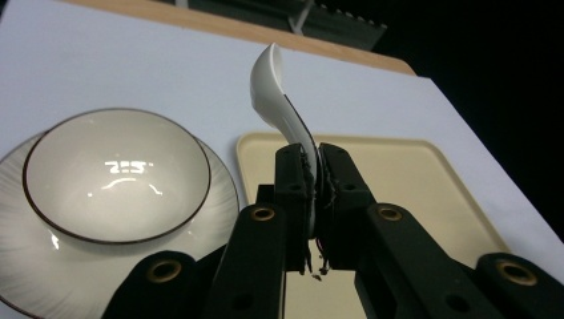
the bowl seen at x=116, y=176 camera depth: 24cm
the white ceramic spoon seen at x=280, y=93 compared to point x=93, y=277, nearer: the white ceramic spoon seen at x=280, y=93
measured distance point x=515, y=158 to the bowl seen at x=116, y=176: 112cm
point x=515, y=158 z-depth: 92cm
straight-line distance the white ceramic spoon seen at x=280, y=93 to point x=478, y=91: 121cm
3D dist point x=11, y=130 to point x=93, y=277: 16cm
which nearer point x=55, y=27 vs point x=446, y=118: point x=55, y=27
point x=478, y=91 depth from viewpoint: 106cm
